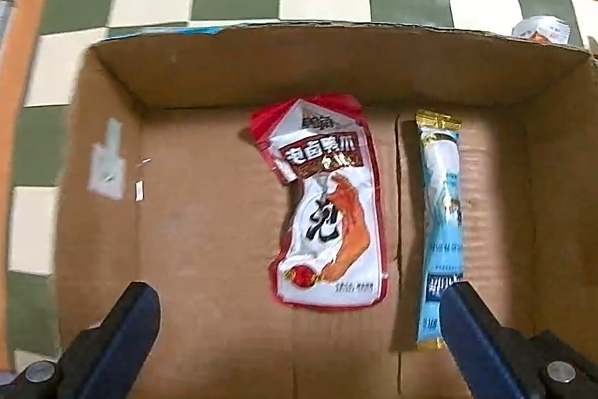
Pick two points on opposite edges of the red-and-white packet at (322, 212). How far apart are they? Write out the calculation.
Physical size ~ 14.6 cm
Endpoints: (307, 98), (335, 308)
Size in pixels = sqrt((335 - 307)**2 + (308 - 98)**2) = 212 px
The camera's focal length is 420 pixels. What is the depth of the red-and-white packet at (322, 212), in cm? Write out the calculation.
Distance = focal length * physical size / size in pixels = 420 * 14.6 / 212 = 28.9 cm
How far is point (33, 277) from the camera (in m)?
0.29
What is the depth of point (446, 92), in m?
0.29
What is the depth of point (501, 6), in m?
0.34
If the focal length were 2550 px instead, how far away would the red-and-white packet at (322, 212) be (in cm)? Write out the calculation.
Distance = focal length * physical size / size in pixels = 2550 * 14.6 / 212 = 175.6 cm
